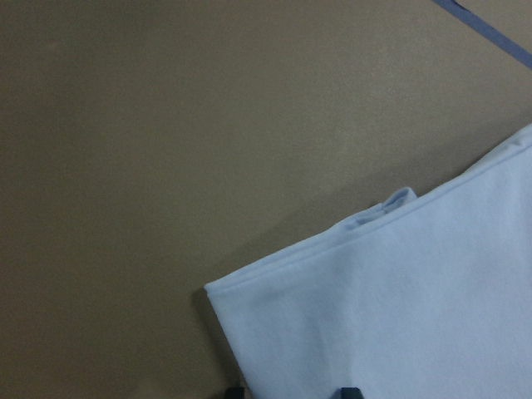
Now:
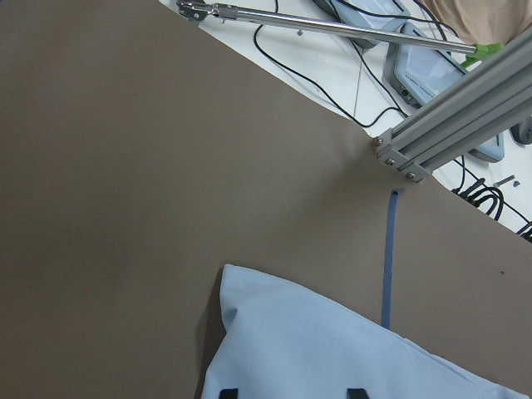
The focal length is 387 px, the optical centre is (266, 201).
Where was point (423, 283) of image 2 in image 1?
out of view
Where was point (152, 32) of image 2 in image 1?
out of view
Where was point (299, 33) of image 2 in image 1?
out of view
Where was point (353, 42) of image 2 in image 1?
out of view
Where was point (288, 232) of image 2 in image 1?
out of view
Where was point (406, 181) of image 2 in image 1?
out of view
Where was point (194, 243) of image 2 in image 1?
out of view
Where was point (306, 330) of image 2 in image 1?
out of view
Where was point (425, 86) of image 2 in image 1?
out of view
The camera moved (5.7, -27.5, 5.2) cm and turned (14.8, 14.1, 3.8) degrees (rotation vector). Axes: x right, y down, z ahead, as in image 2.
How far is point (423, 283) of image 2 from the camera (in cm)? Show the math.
In image 1: out of view, so can't triangulate
Depth by eye ≈ 39.4 cm
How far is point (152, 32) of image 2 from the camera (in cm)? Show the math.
In image 1: out of view, so can't triangulate
Depth by eye ≈ 35.1 cm
